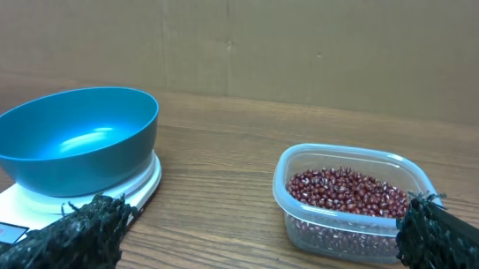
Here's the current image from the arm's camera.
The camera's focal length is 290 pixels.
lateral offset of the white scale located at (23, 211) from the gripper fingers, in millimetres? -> Probably 254 millimetres to the left.
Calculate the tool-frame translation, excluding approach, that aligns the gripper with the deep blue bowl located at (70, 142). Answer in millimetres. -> You'd move 260 millimetres to the left and 124 millimetres down.
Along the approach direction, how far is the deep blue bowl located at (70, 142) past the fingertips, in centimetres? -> 24.7 centimetres from the fingertips.
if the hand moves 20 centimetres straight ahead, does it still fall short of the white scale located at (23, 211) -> no
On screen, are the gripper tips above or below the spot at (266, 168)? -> The gripper tips appear below the spot at (266, 168) in the photo.
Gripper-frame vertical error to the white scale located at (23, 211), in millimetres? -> In gripper coordinates, the vertical correction needed to align with the white scale located at (23, 211) is 148 millimetres down.
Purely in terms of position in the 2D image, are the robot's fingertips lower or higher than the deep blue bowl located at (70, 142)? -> The robot's fingertips are lower in the 2D image.
